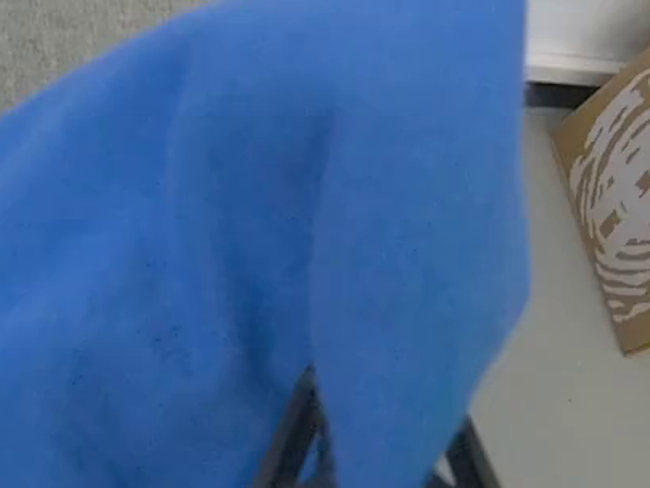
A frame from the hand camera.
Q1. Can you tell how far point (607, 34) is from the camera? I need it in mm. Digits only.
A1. 746

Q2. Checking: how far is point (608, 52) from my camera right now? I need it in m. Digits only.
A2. 0.773

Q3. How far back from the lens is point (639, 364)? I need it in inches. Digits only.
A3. 28.3

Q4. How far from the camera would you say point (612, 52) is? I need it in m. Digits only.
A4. 0.774

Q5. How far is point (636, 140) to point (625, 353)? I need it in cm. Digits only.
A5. 19.5

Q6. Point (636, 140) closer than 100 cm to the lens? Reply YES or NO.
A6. YES

